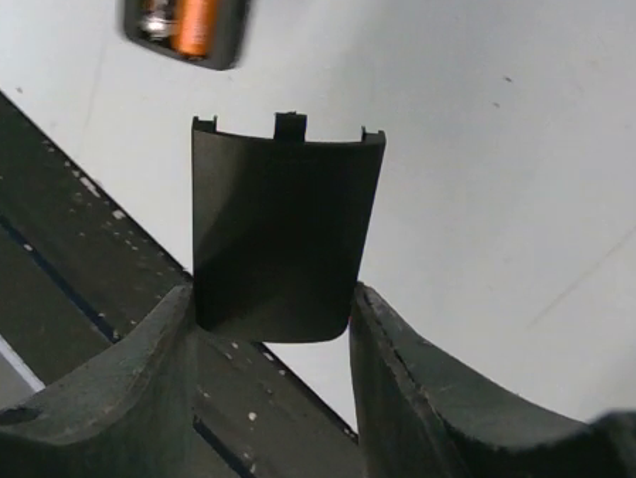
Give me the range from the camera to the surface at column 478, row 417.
It's 72 millimetres away.
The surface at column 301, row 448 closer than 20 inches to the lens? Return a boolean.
true
